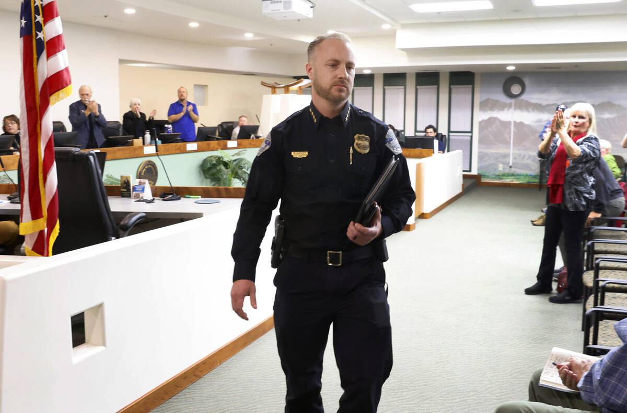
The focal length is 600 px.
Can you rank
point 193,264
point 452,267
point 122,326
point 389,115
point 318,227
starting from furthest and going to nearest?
point 389,115 > point 452,267 > point 193,264 > point 122,326 > point 318,227

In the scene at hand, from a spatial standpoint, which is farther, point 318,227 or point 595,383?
point 318,227

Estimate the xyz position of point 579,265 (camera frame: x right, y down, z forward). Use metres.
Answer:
(1.89, 0.42, 4.23)

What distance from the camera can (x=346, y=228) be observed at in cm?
193

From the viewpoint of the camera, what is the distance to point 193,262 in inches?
118

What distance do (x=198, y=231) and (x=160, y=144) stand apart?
450cm

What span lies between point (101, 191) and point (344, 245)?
166 centimetres

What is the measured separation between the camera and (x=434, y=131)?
1262cm

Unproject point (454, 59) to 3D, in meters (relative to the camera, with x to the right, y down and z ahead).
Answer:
(2.69, -2.80, 11.39)

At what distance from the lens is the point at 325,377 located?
312 centimetres

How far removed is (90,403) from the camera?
2.33m

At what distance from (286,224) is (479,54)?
1011 cm

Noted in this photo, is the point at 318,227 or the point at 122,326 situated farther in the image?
the point at 122,326

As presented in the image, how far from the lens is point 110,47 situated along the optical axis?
9992mm

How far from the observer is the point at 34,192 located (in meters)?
2.60

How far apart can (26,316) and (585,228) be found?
12.6ft

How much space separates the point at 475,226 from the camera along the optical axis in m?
7.66

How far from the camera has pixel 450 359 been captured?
336 centimetres

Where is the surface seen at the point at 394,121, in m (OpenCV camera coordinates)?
(1.96, -2.05, 14.36)

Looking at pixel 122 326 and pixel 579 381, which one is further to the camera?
pixel 122 326

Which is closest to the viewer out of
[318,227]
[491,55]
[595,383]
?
[595,383]

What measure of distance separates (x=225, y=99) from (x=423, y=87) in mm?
4752

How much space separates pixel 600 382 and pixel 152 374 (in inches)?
75.1
